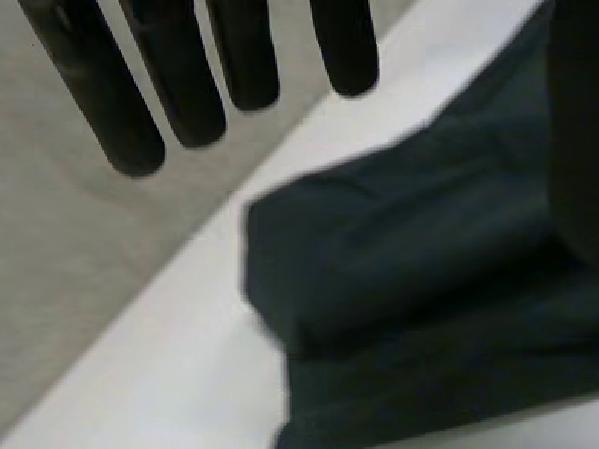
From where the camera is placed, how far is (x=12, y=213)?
573 millimetres

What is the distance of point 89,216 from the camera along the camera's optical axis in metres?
0.611

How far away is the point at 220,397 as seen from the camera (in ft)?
1.137

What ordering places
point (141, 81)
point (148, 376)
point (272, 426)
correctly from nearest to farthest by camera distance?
point (272, 426), point (148, 376), point (141, 81)

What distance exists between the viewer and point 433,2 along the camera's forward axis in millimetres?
802

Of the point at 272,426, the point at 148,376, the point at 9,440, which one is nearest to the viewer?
the point at 272,426

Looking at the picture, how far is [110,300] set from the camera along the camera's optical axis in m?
0.618

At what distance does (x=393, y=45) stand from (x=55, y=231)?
1.502 feet

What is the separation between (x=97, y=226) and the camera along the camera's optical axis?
61.4 cm

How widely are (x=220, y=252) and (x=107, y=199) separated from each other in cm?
15.0

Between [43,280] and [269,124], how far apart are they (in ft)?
1.020

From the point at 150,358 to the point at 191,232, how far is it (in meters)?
0.223

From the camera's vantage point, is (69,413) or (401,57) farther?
(401,57)

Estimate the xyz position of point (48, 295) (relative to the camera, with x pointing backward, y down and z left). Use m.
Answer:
(-0.585, 0.068, 0.240)

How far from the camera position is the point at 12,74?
58.0cm

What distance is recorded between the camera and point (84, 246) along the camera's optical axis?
1.991 ft

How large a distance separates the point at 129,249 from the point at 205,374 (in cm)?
28.4

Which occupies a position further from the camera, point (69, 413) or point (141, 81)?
point (141, 81)

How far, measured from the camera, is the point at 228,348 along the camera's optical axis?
38.8cm

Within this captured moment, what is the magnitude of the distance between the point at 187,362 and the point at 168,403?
38 mm

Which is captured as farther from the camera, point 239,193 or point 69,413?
point 239,193

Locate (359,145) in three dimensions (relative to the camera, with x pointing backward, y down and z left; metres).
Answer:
(-0.530, -0.070, -0.054)

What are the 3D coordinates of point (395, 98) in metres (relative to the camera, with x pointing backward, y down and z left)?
(-0.572, -0.121, -0.092)
